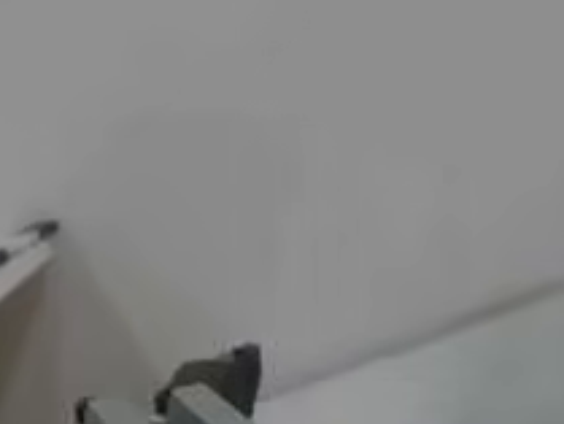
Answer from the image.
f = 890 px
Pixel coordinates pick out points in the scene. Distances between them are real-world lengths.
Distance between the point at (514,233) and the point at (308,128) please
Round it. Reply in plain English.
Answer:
The straight-line distance between the point at (514,233) and the point at (308,128) is 19 centimeters.
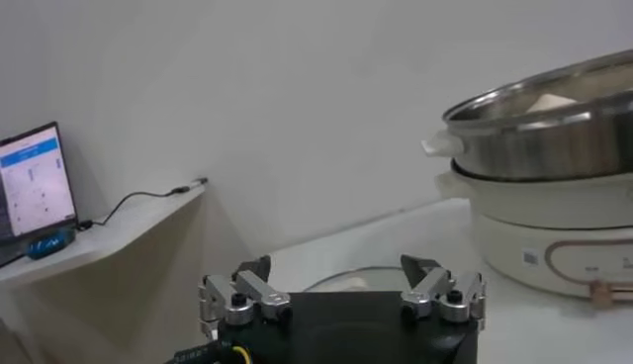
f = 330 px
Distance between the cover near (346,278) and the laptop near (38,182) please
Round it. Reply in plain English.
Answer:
The straight-line distance between the cover near (346,278) and the laptop near (38,182) is 75 centimeters.
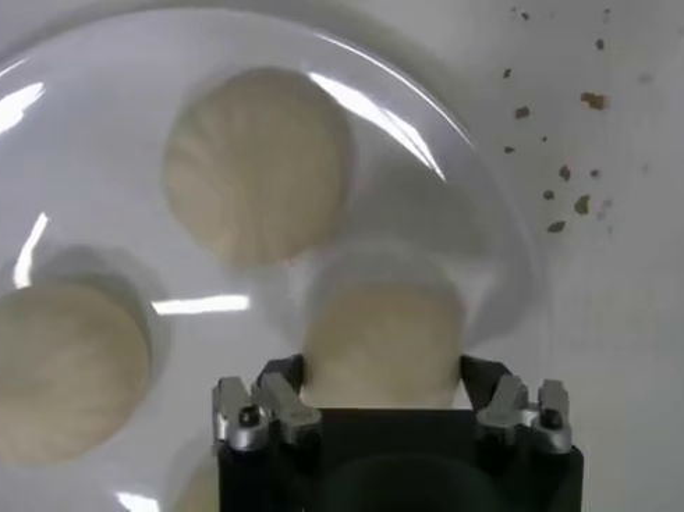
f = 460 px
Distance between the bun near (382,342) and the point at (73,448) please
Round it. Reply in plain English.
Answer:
The straight-line distance between the bun near (382,342) and the point at (73,448) is 15 centimeters.
